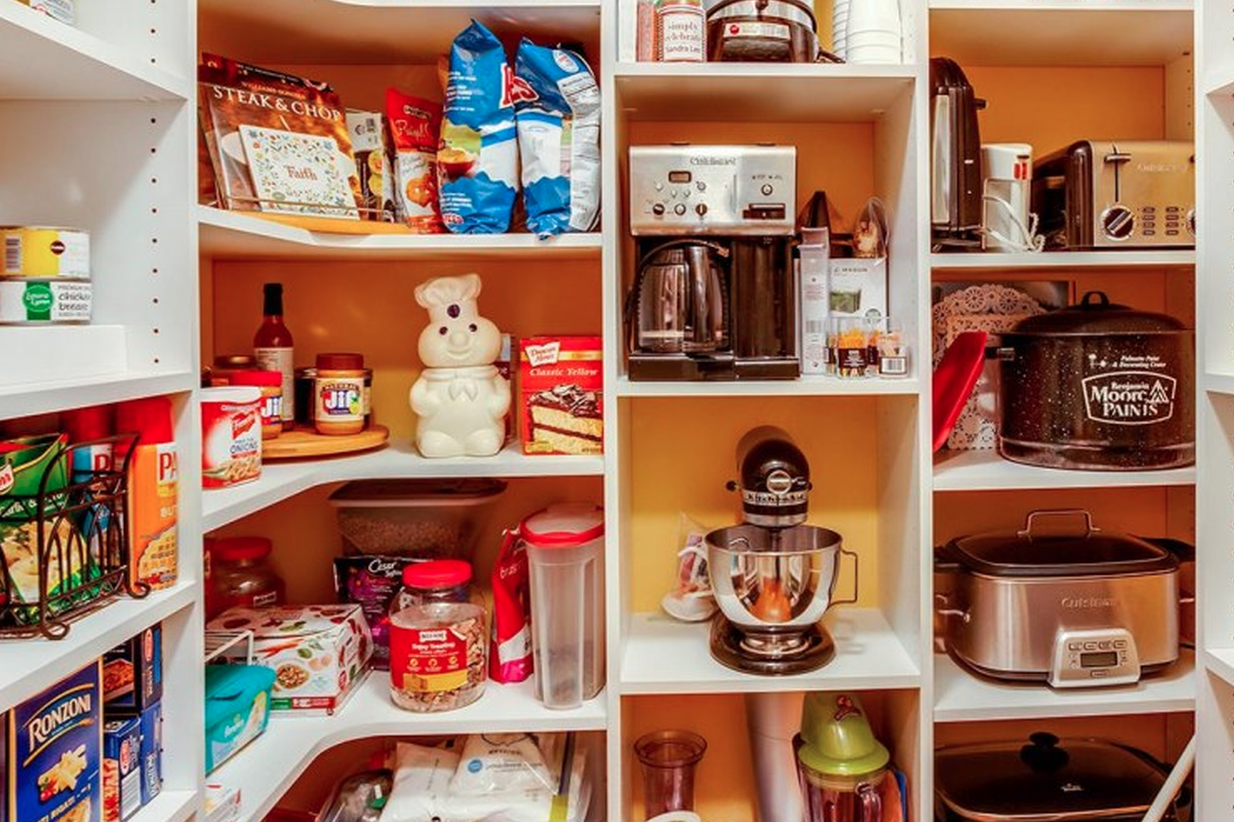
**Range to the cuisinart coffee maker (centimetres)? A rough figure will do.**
approximately 168 centimetres

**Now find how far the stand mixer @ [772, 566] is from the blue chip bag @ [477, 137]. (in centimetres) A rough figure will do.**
approximately 82 centimetres

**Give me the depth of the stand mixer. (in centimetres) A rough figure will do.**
approximately 169 centimetres

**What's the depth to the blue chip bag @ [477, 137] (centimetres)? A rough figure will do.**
approximately 169 centimetres

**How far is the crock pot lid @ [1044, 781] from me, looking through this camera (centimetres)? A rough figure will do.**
approximately 180 centimetres

